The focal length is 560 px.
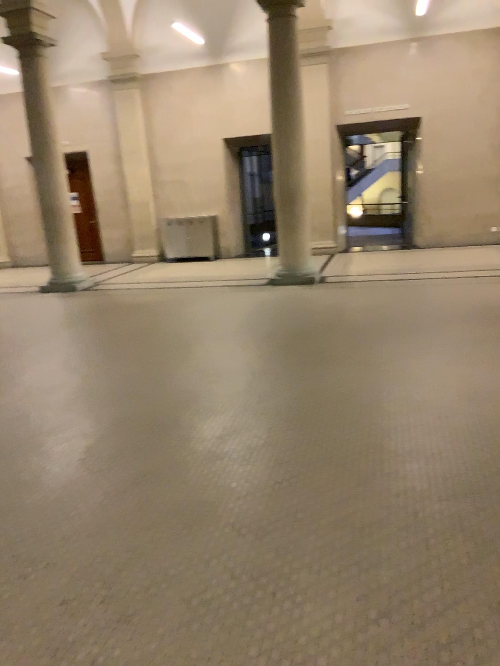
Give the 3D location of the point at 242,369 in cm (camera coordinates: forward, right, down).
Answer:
(488, -6, 38)

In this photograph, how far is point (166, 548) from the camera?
2.49m

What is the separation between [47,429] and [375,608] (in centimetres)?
265

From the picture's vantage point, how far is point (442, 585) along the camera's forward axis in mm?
2150

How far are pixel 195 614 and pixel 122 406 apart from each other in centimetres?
233

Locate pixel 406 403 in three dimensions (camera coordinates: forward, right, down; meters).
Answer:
(3.90, 1.10, 0.54)

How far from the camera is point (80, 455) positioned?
3469 mm

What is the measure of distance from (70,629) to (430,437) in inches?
88.2

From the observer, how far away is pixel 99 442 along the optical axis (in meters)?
3.64

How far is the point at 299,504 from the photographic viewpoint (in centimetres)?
276

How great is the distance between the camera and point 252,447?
3412 mm

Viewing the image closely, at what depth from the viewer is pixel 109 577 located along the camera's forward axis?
7.66 feet

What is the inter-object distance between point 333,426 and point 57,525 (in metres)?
1.76

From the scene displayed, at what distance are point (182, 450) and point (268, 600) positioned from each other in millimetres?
1429

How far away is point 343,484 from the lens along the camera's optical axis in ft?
9.59

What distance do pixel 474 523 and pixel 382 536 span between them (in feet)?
1.41

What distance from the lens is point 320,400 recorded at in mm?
4066

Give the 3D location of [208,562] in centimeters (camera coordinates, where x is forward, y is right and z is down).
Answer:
(238, -17, 101)
